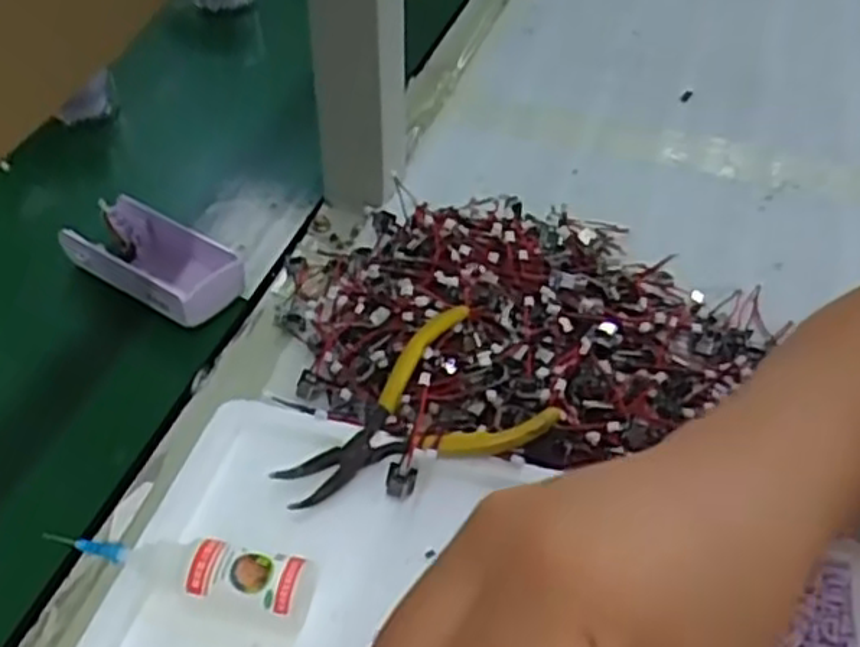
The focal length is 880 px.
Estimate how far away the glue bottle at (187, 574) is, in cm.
32.7
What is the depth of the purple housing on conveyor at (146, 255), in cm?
49.3
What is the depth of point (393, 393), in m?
0.364
